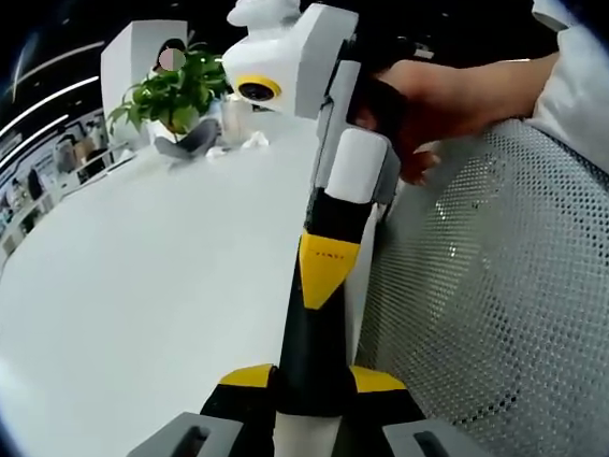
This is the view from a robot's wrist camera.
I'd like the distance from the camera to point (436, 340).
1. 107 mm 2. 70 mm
1
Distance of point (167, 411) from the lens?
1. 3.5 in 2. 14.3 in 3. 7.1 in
1
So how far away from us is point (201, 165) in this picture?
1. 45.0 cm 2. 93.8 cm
1
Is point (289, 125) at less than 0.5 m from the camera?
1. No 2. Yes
1
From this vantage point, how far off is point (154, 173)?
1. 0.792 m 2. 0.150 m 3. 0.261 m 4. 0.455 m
4
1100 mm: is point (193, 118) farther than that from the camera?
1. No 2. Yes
1
